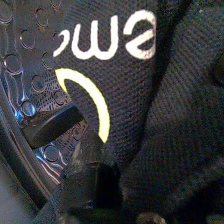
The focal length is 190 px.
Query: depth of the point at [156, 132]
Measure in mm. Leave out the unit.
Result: 56
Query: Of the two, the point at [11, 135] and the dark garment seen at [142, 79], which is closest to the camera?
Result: dark garment seen at [142, 79]
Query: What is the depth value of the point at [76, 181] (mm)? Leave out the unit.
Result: 62
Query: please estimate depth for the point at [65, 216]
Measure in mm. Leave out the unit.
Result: 57
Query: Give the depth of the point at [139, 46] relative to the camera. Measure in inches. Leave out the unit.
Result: 2.1
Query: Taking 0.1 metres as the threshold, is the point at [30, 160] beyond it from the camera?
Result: yes
